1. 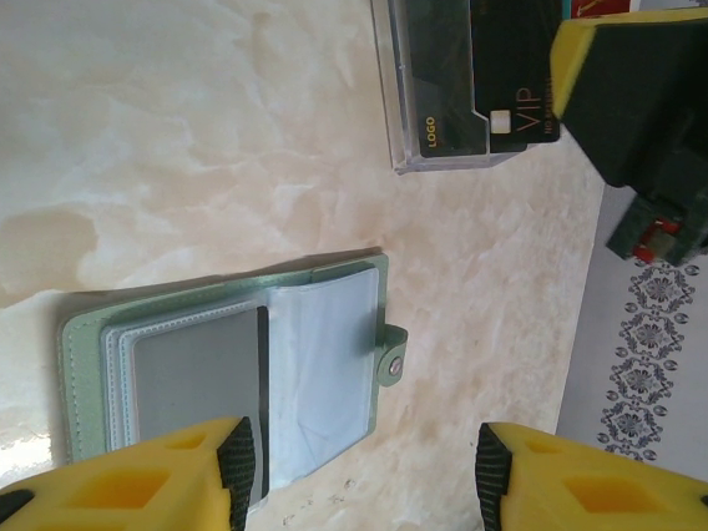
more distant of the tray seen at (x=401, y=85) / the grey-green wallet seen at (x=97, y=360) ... the tray
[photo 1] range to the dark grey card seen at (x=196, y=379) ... 0.17m
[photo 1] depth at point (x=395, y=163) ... 0.26m
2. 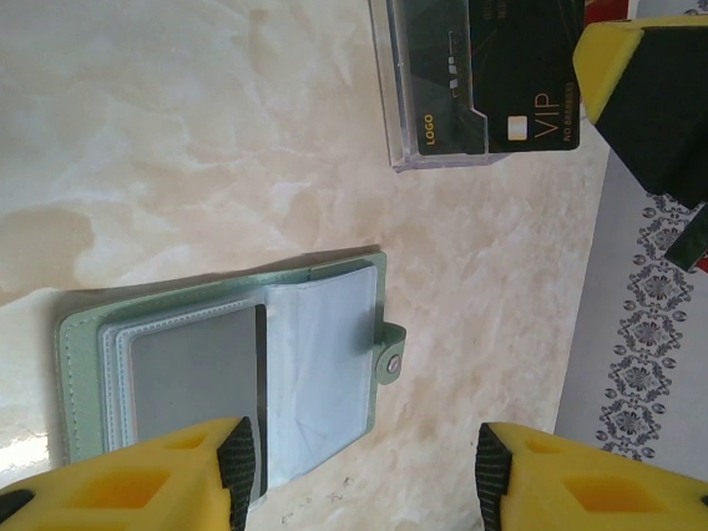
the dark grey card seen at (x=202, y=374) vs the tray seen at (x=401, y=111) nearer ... the dark grey card
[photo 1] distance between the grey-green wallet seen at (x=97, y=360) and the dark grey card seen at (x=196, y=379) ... 0.03m
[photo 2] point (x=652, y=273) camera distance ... 0.60m
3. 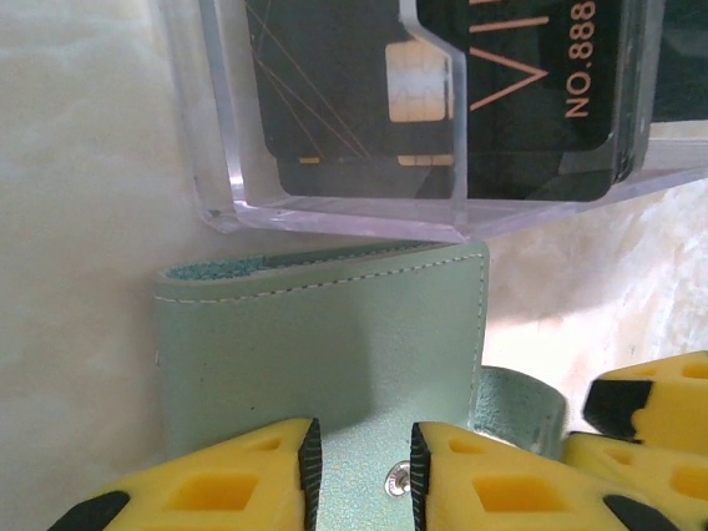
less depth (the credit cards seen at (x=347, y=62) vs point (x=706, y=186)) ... the credit cards seen at (x=347, y=62)
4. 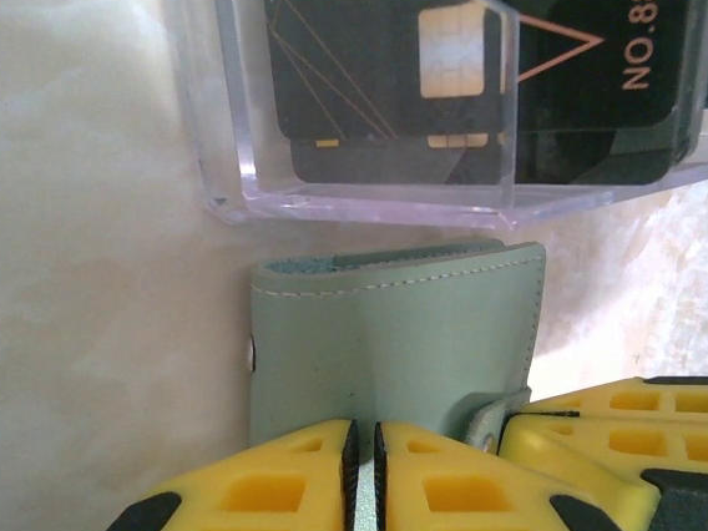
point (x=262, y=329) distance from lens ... 0.08m
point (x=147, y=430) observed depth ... 0.08m
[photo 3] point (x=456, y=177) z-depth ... 0.07m
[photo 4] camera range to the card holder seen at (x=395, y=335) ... 0.09m
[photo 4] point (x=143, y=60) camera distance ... 0.07m
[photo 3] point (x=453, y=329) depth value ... 0.11m
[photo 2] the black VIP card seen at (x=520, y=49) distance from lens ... 0.22m
